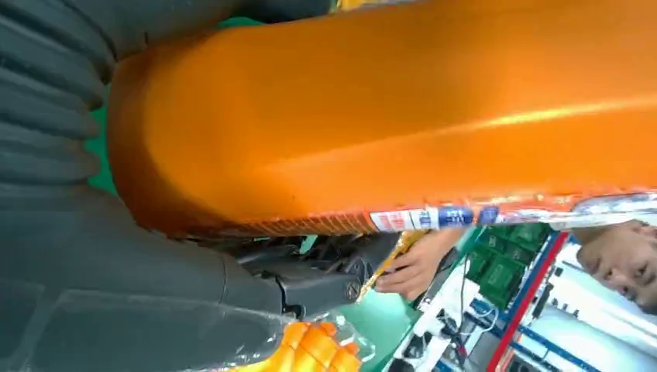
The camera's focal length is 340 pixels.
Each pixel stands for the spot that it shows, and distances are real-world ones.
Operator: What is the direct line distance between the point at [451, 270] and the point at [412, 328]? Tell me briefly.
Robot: roughly 15.4 centimetres
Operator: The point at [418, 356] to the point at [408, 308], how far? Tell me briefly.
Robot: Somewhere around 20.6 centimetres.
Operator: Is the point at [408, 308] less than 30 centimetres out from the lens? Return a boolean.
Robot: False
